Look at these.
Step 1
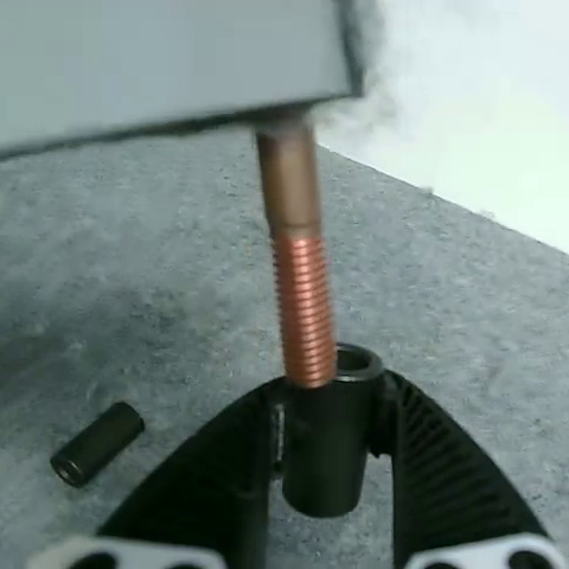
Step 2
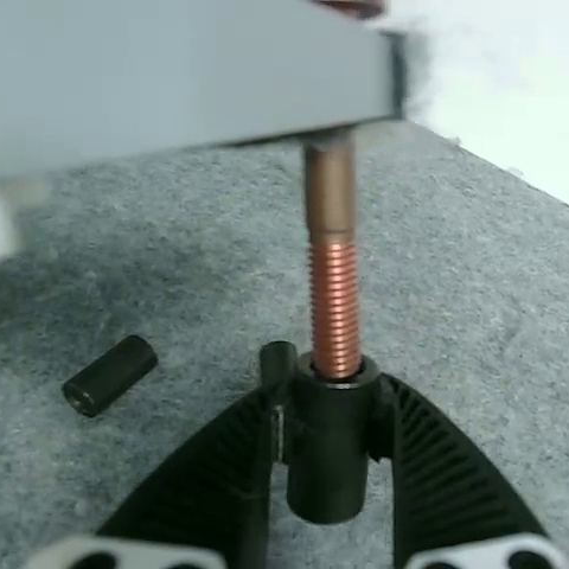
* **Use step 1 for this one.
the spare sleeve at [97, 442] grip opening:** 1.7 cm.
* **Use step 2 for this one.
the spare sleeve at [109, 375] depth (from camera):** 21.7 cm.
